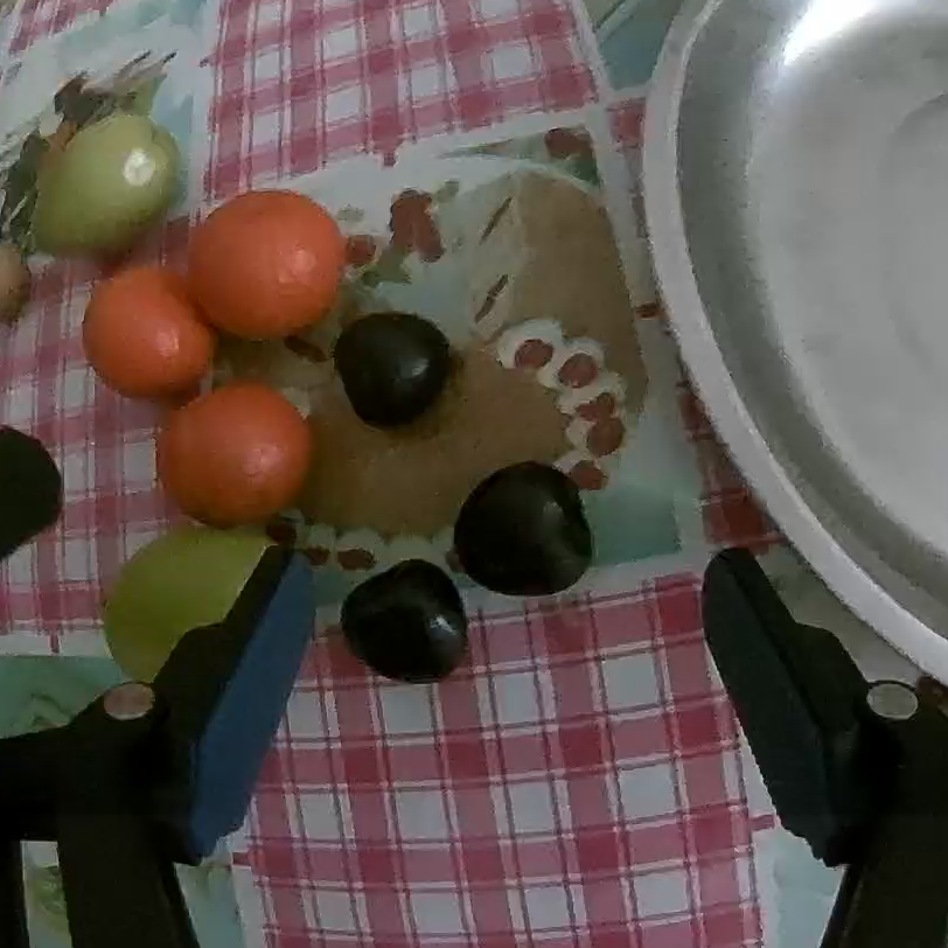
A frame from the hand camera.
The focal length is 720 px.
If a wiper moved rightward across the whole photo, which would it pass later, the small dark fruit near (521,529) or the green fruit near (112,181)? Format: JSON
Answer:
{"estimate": "the small dark fruit"}
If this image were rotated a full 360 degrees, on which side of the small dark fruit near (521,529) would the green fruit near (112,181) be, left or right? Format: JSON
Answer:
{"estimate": "left"}
